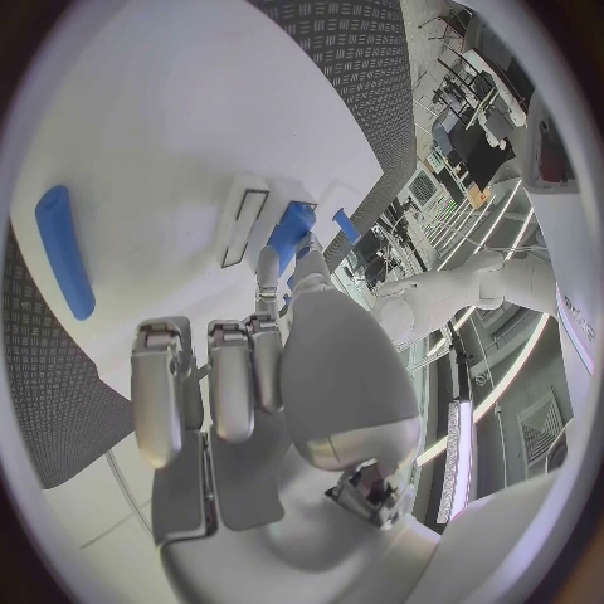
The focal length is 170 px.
Tell me how far into the scene point (232, 140) sits, measured from the camera. In centimetres, please. 7cm
From where this photo was taken, how far away is point (234, 131)? In centimetres, please. 6cm
Point (243, 181) — depth? In centimetres, please. 9cm
Using depth, how far is point (430, 376) from point (428, 198)? In centimetres, please. 212cm
400cm: is point (428, 198) farther than that from the camera? no
I need to know: is point (159, 171) nearer the camera than point (430, 376) is? yes
Need depth of point (397, 212) from the camera. In centimetres, please. 63cm
In the actual world, point (397, 212) is how far from point (234, 131)? In centimetres, please. 78cm
